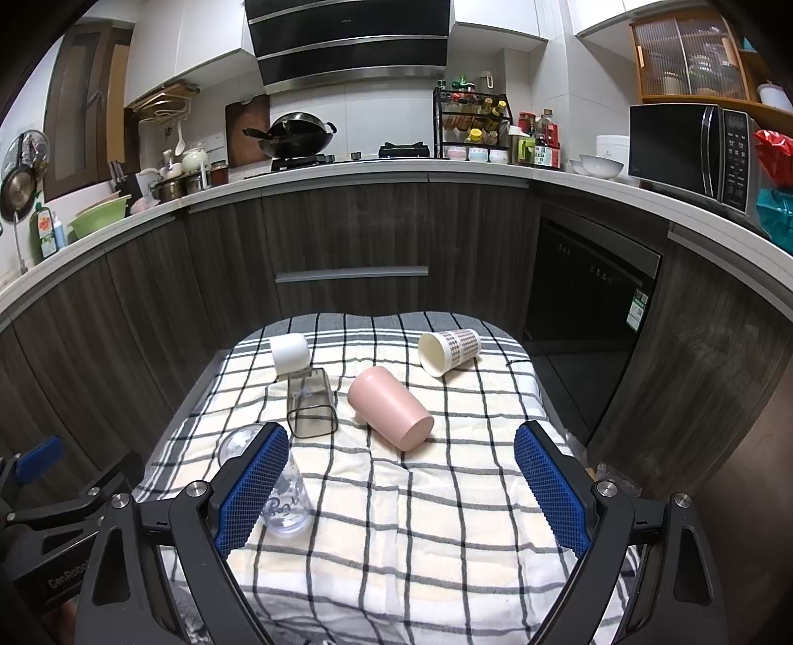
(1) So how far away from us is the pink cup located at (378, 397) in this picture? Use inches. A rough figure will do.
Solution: around 15 in
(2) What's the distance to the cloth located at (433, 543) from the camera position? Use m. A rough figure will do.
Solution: around 0.27 m
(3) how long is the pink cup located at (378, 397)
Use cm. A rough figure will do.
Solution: around 12 cm
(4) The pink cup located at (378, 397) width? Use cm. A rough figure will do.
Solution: around 7 cm
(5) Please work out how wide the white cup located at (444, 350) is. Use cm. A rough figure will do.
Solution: around 6 cm
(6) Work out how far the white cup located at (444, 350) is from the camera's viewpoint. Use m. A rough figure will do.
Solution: around 0.47 m
